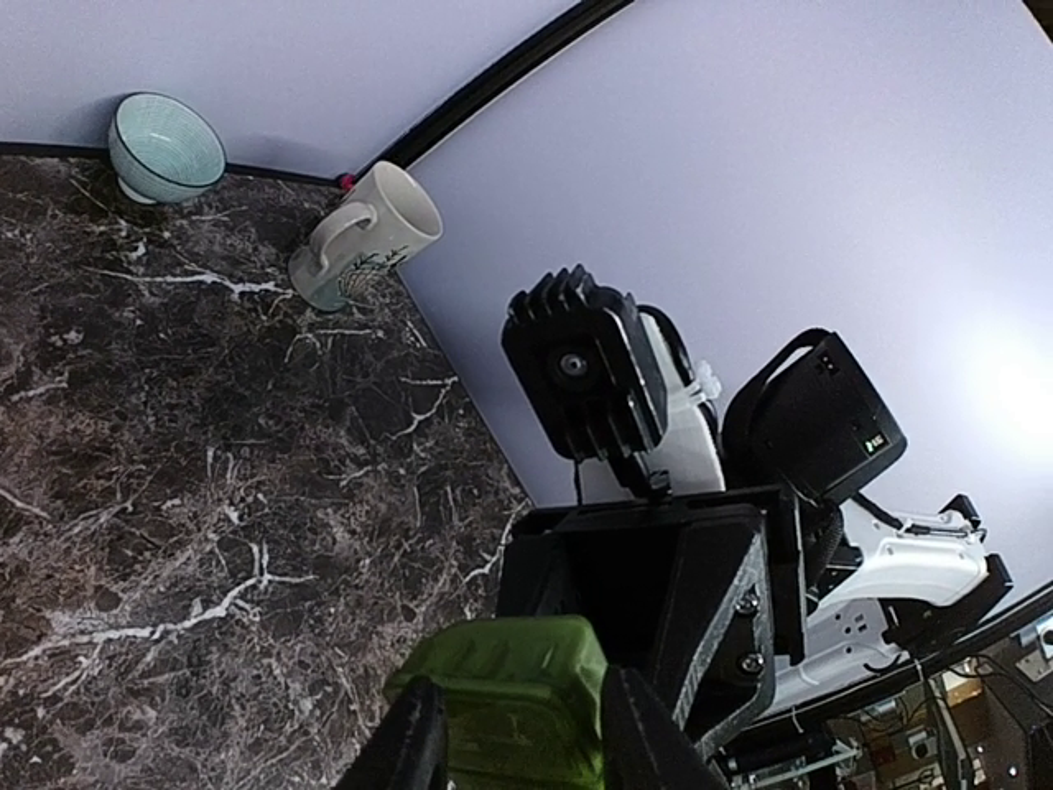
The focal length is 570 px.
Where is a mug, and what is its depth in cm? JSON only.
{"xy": [385, 221], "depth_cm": 46.2}
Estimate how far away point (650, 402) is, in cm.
15.3
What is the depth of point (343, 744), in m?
0.320
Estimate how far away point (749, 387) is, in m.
0.244
